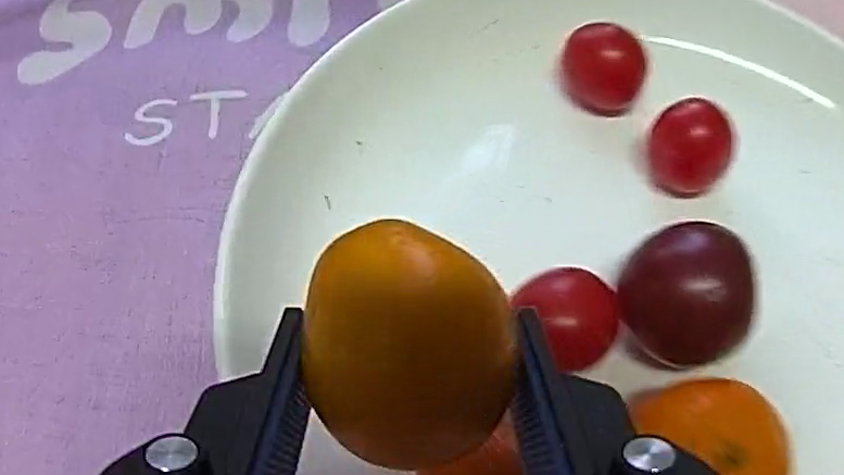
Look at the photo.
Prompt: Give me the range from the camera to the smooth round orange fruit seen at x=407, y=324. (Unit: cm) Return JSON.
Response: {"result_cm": 9.8}

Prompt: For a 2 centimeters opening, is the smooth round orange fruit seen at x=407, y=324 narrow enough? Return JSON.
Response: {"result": false}

